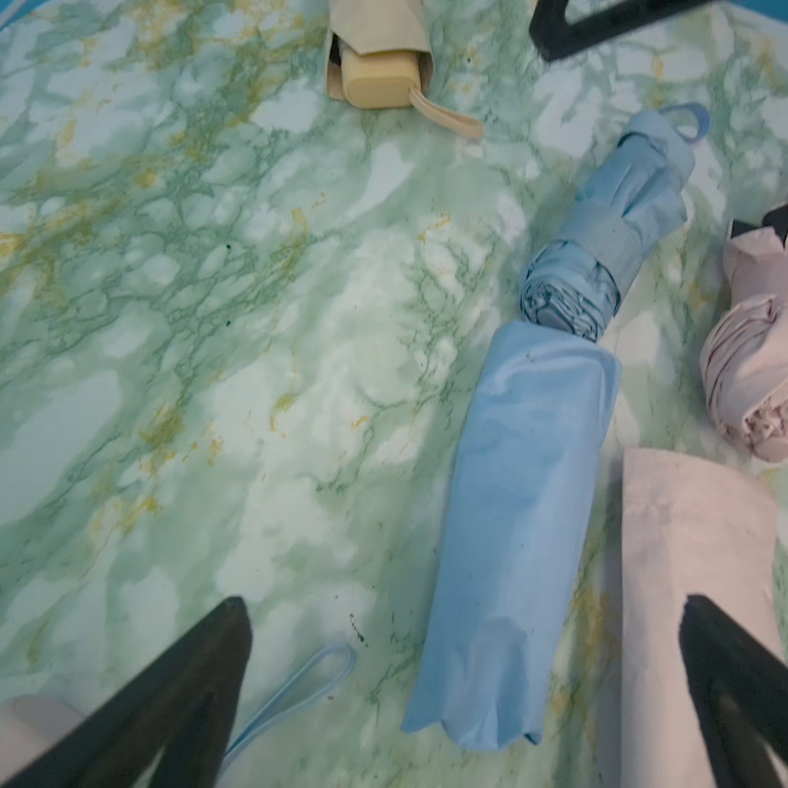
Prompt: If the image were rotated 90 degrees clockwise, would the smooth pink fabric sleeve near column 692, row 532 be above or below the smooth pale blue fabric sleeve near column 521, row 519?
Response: below

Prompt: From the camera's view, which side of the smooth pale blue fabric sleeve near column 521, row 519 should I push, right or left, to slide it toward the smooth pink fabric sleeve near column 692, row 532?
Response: left

